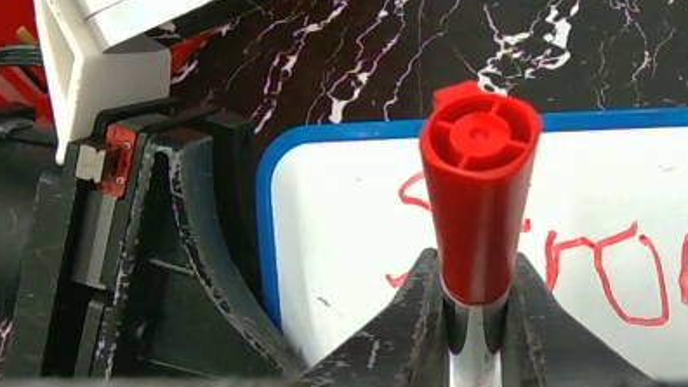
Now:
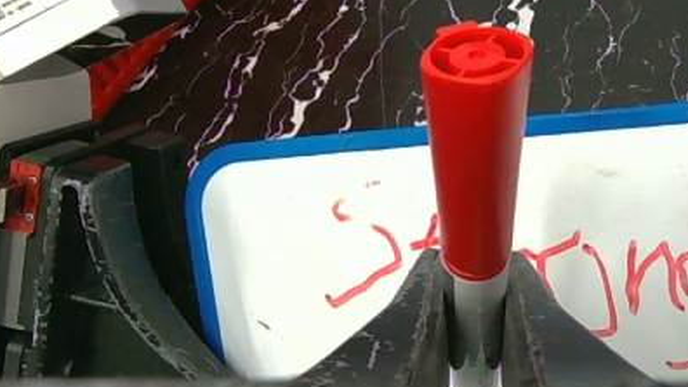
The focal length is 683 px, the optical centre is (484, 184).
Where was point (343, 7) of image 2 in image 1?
[382, 12]
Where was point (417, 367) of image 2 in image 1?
on the gripper
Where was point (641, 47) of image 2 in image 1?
[676, 63]
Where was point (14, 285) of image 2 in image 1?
[100, 245]
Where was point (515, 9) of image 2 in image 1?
[552, 22]
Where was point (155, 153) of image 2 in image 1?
[230, 130]
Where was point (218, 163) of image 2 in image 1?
[290, 143]
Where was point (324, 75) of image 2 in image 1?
[362, 76]
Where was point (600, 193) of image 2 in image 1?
[658, 187]
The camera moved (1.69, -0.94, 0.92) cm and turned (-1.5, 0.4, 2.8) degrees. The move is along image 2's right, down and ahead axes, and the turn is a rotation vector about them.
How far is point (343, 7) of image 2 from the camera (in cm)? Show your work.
In image 1: (382, 12)
Lens distortion: small
Without the rotation = (382, 12) rotated by (1.5, -0.4, -2.8) degrees = (368, -2)
Shift in x = 368 - 343 = 25 px
Pixels from centre = 368 - 484 = -116 px
Depth = (focal length · move right - pixels from centre · move ahead) / shift = (683 · 1.69 - (-116) · 0.92) / 25 = (1154.27 - (-106.72)) / 25 = 1260.99 / 25 = 50.4 cm
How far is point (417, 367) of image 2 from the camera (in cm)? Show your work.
In image 1: it moves with the camera, so can't triangulate
Depth ≈ 8.5 cm
